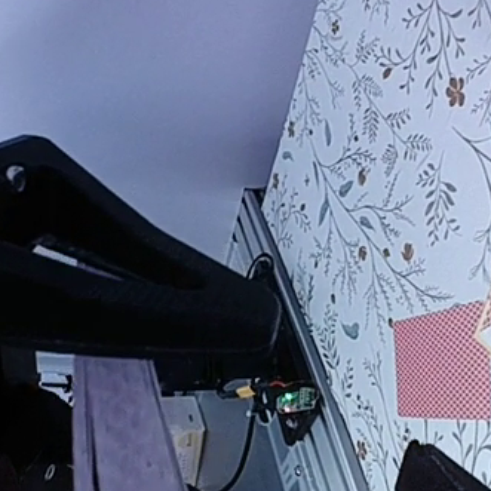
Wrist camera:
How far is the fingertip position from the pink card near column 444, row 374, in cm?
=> 21.6
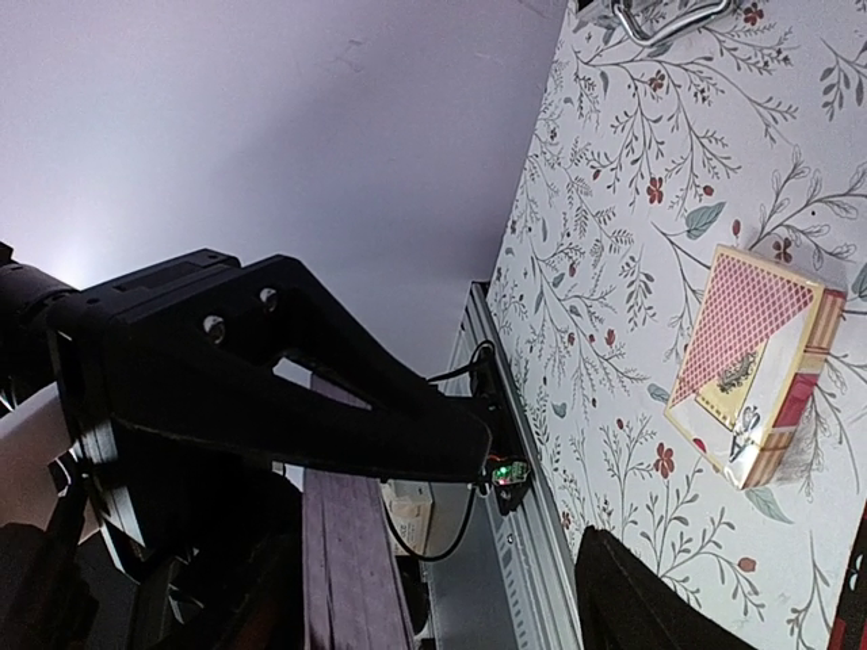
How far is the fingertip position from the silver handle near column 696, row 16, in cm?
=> 28.8
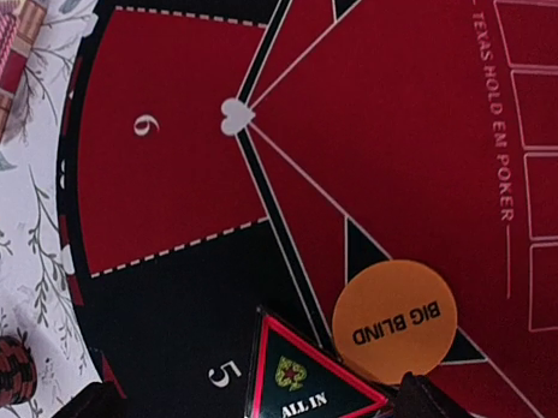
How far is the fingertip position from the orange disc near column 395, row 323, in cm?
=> 7.3
